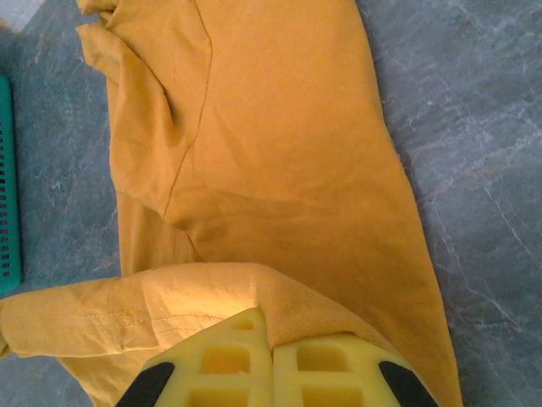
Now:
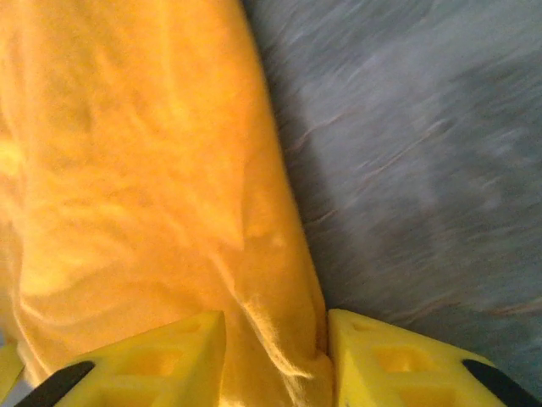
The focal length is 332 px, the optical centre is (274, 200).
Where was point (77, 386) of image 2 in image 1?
on the gripper
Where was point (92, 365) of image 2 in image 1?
on the gripper
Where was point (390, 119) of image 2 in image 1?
out of view
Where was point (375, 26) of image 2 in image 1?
out of view
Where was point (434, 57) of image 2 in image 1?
out of view
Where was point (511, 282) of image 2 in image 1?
out of view
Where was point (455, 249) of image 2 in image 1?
out of view
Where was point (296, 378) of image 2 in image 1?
out of view
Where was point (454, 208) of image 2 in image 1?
out of view
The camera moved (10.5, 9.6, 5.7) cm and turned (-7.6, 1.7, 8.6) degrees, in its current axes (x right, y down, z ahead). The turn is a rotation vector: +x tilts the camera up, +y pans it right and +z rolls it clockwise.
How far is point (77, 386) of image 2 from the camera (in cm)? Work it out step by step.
Same point in image 1: it moves with the camera, so can't triangulate
Depth by eye ≈ 5.8 cm
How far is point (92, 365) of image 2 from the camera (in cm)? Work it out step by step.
Same point in image 1: it moves with the camera, so can't triangulate
Depth by eye ≈ 6.4 cm
